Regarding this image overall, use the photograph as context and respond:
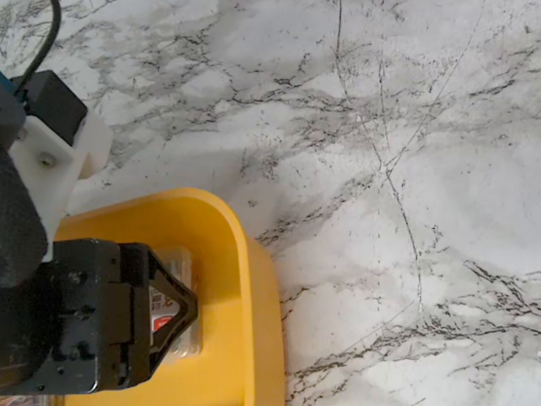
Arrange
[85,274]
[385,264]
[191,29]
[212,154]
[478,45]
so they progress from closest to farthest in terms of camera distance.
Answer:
[85,274]
[385,264]
[478,45]
[212,154]
[191,29]

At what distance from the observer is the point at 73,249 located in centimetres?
24.8

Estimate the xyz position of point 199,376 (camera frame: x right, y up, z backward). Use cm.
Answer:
(-4.5, -10.9, -33.7)

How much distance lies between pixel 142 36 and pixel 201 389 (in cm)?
29.4

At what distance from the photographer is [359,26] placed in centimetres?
37.5

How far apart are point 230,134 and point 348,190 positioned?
11.0 cm

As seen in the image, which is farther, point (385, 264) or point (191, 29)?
point (191, 29)

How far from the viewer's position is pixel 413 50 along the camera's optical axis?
0.347 metres

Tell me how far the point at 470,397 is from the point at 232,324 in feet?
0.537

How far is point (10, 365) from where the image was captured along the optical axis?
8.74 inches

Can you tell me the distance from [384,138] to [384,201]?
1.72 inches

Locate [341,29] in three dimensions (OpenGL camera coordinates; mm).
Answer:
(58, 124, -382)

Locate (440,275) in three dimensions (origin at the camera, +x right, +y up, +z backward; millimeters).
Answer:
(106, -42, -285)

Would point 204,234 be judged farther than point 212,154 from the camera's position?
No

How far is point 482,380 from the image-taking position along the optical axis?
0.253 meters

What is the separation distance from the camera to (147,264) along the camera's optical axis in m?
0.261

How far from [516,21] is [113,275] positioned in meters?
0.292

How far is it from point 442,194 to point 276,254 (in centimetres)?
12.1

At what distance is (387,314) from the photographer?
11.50 inches

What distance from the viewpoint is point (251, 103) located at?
397 mm

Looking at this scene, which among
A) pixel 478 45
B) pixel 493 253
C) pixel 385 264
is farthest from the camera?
pixel 478 45

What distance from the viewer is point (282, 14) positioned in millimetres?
413

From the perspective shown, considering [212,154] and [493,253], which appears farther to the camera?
[212,154]
